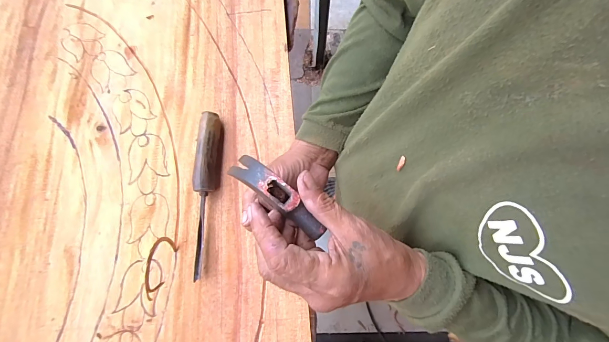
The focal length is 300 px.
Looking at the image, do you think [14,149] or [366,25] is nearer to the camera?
[366,25]

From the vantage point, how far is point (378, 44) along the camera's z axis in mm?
378

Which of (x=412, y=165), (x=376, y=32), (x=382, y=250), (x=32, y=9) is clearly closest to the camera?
(x=382, y=250)

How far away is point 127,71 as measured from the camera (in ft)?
1.695

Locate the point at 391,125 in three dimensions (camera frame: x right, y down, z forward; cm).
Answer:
(8.3, -4.4, 29.0)

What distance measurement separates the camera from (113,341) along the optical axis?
1.337ft

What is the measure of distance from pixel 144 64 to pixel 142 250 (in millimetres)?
313

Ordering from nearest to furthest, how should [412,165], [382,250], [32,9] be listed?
[382,250], [412,165], [32,9]

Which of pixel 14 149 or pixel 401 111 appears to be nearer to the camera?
pixel 401 111

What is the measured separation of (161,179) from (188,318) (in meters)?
0.205

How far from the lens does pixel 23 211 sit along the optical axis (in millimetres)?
458

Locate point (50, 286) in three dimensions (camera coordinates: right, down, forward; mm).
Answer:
(-361, 164, 429)

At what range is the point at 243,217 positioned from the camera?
1.196 feet

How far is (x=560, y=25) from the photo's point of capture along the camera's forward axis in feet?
0.529

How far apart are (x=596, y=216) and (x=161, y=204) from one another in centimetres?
47.5

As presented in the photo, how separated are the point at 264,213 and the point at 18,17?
0.665 metres

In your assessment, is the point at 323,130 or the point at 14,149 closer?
the point at 323,130

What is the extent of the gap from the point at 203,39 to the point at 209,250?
36.2 cm

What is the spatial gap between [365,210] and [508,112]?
0.185 m

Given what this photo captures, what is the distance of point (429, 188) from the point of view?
0.266m

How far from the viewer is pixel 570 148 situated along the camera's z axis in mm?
165

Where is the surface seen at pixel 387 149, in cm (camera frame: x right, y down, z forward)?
(8.4, -2.2, 30.5)

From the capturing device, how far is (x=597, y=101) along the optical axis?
15.3cm
